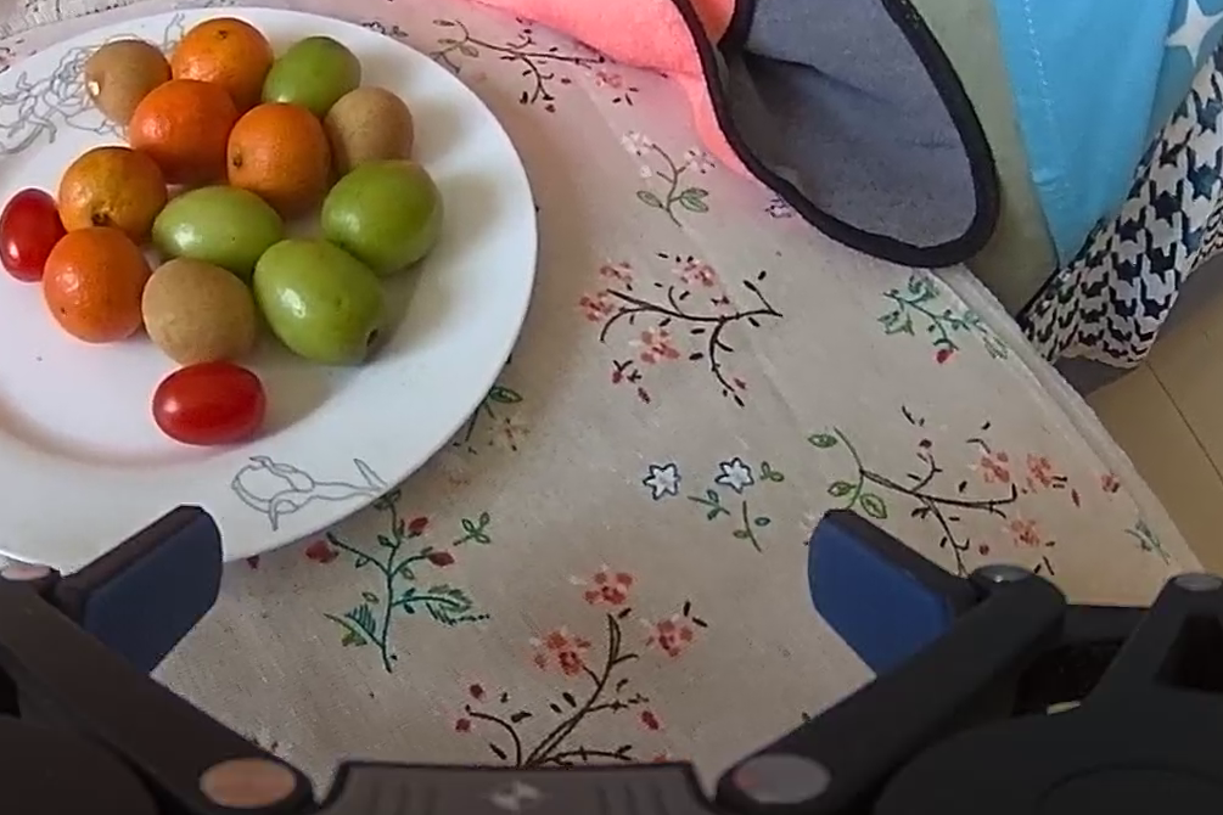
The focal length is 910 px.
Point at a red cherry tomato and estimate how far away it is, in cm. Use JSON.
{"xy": [205, 405], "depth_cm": 20.2}
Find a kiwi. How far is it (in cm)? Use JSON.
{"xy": [123, 69], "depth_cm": 25.8}
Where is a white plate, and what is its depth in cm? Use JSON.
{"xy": [22, 432], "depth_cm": 20.6}
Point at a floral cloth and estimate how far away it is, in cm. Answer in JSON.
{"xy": [583, 580], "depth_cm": 20.4}
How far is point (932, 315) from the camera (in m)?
0.259
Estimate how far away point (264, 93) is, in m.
0.264
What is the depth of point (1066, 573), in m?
0.210
